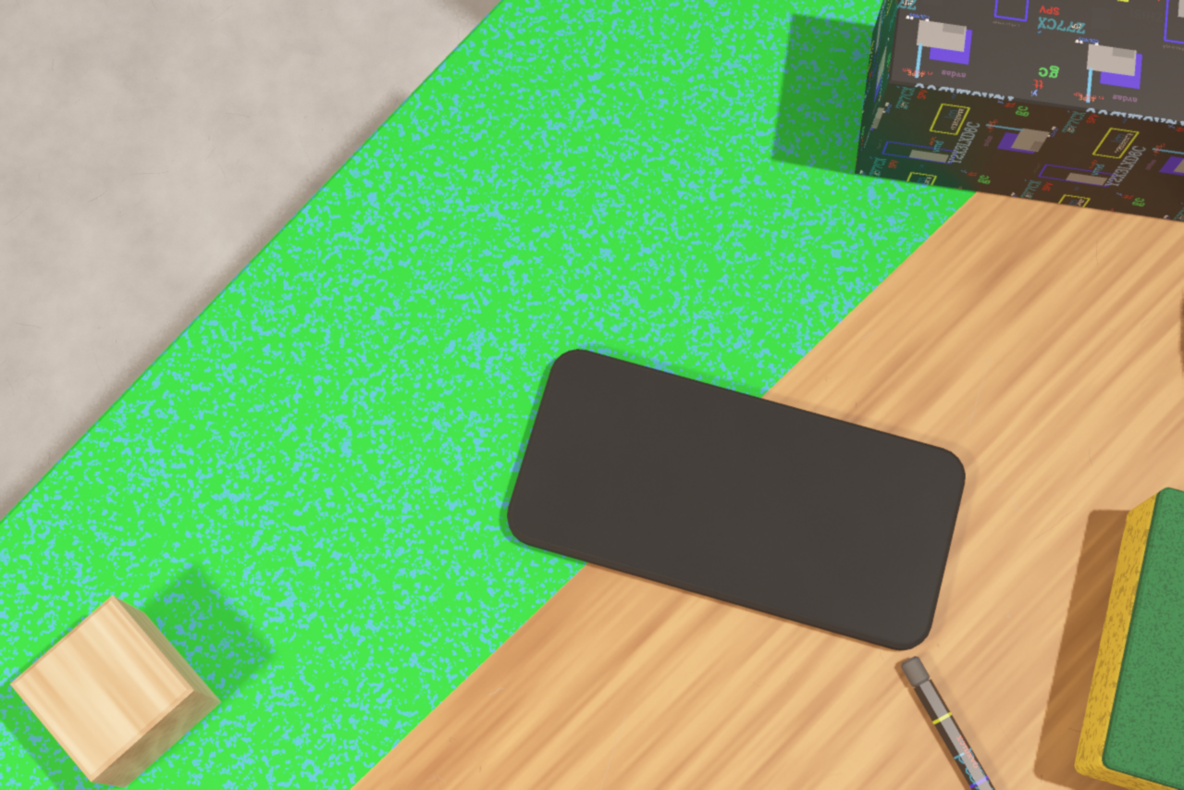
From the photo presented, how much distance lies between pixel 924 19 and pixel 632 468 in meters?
0.18

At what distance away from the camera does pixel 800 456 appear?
58.2cm

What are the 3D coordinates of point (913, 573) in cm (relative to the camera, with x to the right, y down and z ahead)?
(11.2, 6.2, 57.0)

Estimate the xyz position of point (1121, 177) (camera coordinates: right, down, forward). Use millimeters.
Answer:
(190, -78, 587)

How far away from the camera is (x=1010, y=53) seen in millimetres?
550

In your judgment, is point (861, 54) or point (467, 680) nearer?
point (467, 680)

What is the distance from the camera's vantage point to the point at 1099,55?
55.0cm

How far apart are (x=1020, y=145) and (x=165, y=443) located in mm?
323

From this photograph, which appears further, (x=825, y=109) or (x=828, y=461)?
(x=825, y=109)

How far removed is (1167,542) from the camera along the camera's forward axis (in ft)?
1.78

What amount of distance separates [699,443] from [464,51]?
18.2 centimetres

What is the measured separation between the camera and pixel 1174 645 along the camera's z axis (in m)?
0.53

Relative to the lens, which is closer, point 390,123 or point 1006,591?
point 1006,591

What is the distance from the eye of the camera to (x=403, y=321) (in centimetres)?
60.6

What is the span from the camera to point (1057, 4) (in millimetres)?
555

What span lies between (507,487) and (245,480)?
0.09 meters

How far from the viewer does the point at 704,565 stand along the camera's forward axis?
57.1cm
